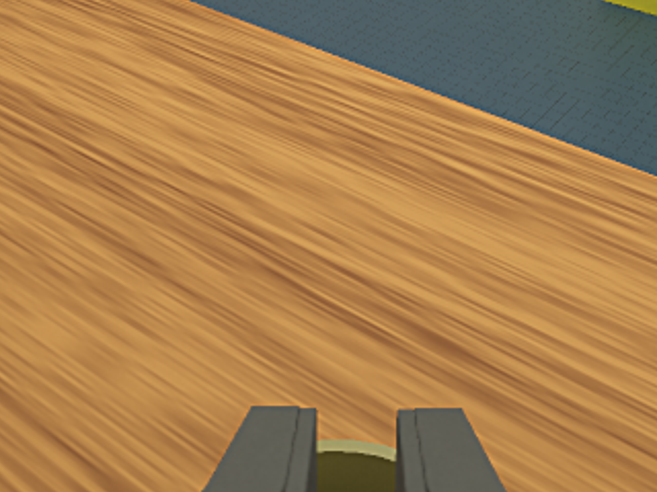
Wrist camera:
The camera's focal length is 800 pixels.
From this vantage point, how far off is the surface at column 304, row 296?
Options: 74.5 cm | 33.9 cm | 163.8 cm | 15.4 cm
33.9 cm

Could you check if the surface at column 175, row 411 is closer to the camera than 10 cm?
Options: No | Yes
No

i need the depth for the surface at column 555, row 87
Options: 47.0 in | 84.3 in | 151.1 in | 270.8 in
84.3 in

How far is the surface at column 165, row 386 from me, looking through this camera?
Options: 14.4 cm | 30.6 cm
30.6 cm

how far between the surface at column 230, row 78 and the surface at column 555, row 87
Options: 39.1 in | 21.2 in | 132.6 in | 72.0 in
72.0 in

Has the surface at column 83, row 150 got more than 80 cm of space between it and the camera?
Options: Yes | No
No

